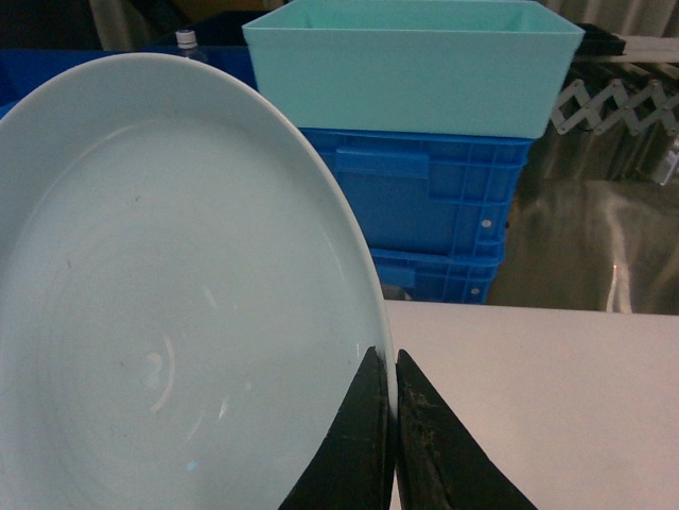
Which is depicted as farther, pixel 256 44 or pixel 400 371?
pixel 256 44

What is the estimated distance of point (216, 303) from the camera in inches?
4.86

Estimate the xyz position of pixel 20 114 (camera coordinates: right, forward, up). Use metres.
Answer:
(-0.100, 0.130, 0.046)

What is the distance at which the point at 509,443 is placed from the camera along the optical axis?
40.6 centimetres

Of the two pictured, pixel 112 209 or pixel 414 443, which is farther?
pixel 112 209

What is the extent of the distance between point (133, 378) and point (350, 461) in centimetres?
9.6

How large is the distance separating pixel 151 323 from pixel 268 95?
38.2 cm

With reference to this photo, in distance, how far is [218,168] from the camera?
0.406ft

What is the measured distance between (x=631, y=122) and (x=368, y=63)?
1.280 m

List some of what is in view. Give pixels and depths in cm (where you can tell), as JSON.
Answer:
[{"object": "teal bin", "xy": [424, 64], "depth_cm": 40.9}, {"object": "blue tray", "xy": [398, 202]}]

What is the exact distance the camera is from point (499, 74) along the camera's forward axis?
40.6 centimetres

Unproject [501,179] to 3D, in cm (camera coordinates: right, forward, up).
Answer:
(17.5, 47.5, 9.5)

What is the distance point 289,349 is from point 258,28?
40.3 cm

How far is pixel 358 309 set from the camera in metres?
0.095

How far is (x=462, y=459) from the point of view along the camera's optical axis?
0.218 ft

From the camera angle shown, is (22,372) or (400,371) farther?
(22,372)

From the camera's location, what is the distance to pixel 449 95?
1.392ft

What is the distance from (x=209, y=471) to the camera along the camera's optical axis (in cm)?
11.7
